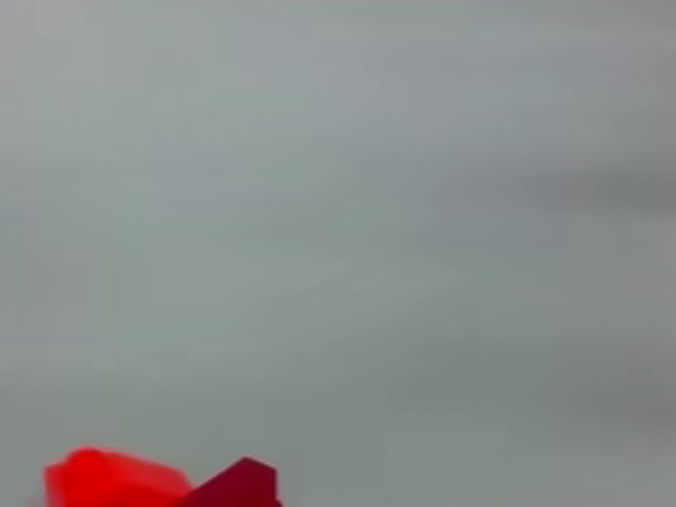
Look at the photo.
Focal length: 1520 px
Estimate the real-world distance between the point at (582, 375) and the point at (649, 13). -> 34.4 cm
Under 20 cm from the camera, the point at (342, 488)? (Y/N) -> N
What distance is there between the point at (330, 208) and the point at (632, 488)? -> 18.4 cm
